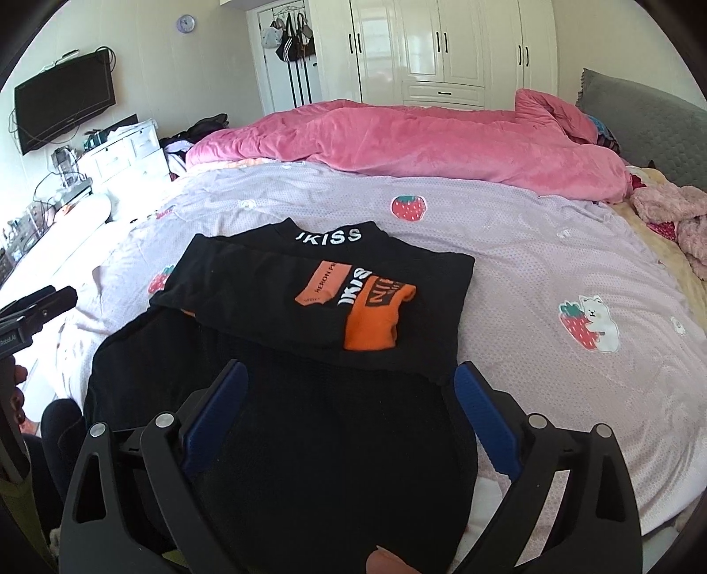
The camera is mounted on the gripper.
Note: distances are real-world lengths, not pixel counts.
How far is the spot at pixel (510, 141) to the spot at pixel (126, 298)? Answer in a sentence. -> The real-world distance between the spot at pixel (510, 141) and the spot at pixel (126, 298) is approximately 776 mm.
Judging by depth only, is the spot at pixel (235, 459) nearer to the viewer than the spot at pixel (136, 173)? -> yes
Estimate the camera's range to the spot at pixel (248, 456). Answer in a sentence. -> The spot at pixel (248, 456) appears at a camera distance of 169 mm.
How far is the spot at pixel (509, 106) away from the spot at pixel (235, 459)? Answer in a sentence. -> A string stretched from the spot at pixel (509, 106) to the spot at pixel (235, 459) would measure 2987 mm.
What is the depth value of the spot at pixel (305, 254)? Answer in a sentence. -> In camera coordinates, the spot at pixel (305, 254) has a depth of 358 mm.
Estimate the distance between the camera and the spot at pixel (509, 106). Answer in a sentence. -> Along the camera's viewing axis, the spot at pixel (509, 106) is 1818 mm out.
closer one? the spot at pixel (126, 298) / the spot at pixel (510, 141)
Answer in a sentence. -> Of the spot at pixel (510, 141) and the spot at pixel (126, 298), the one nearer the lens is the spot at pixel (126, 298).
